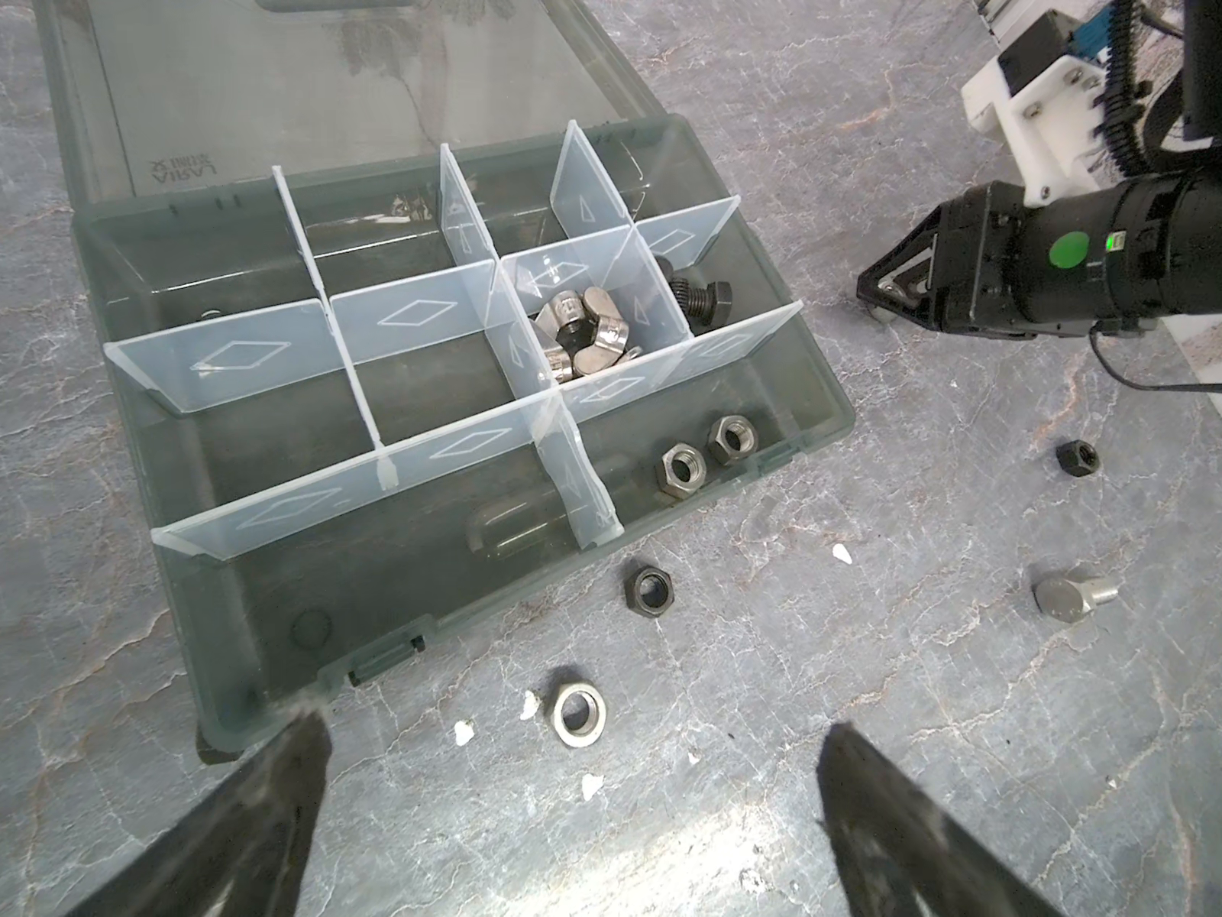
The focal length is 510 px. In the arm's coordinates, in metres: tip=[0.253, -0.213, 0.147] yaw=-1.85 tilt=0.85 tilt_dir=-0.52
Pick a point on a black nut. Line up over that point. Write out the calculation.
Black nut: at (1078, 456)
Spot straight below the gripper: (481, 696)
Offset right in the picture ≈ 0.393 m
Offset up in the picture ≈ 0.131 m
Picture right, in the arm's axes = (cos(yaw), sin(yaw)) = (cos(-1.85), sin(-1.85)) = (-0.276, -0.961)
Picture up, in the arm's axes = (-sin(yaw), cos(yaw)) = (0.961, -0.276)
Move = offset right × picture right + offset up × picture up = 0.393 × (-0.276, -0.961) + 0.131 × (0.961, -0.276) = (0.017, -0.414) m
Target = tip + move = (0.253, -0.213) + (0.017, -0.414) = (0.270, -0.627) m
Length of the move = √(0.017² + (-0.414)²) = 0.414 m
Lined up to begin with (within 0.02 m)? 0.414 ≥ 0.02, so no
